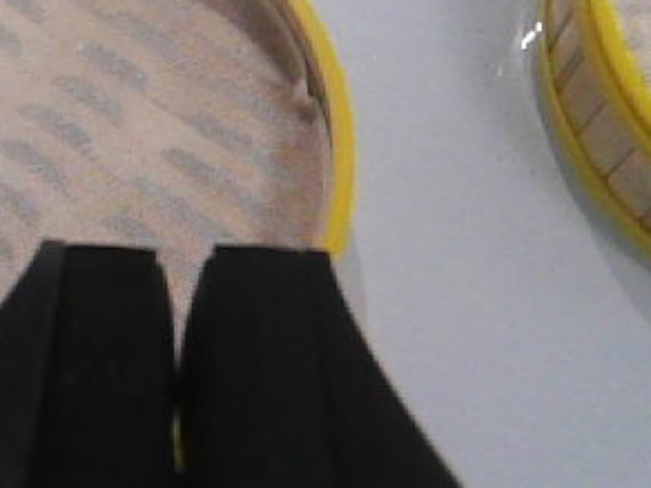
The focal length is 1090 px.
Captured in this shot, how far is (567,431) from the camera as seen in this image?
399mm

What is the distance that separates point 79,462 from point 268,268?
36 millimetres

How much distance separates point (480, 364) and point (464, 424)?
0.021m

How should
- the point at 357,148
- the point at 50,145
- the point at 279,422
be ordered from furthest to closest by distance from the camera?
the point at 357,148 → the point at 50,145 → the point at 279,422

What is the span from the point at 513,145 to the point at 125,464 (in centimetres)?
35.5

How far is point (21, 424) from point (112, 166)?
1.005 feet

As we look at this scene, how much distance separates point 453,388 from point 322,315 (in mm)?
300

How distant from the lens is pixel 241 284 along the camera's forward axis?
110mm

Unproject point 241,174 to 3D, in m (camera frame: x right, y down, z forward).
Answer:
(-0.029, -0.024, 0.383)

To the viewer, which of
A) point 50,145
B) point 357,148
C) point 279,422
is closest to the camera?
point 279,422

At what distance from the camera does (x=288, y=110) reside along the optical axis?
1.277 feet

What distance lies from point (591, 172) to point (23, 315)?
13.09 inches

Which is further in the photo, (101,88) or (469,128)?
(469,128)

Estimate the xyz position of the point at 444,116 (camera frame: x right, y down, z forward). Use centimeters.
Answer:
(4.6, -4.9, 42.6)

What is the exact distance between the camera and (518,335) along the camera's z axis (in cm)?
40.6

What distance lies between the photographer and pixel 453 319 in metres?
0.406

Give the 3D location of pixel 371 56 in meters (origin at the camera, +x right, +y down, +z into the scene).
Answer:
(0.019, -0.073, 0.431)

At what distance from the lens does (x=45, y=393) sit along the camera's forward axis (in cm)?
8.9

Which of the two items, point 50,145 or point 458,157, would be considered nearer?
point 50,145

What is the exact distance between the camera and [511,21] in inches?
17.28

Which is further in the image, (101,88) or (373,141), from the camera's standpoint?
(373,141)

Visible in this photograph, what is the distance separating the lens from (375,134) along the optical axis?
1.386 feet

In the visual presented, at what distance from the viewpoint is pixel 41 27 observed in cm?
39.5
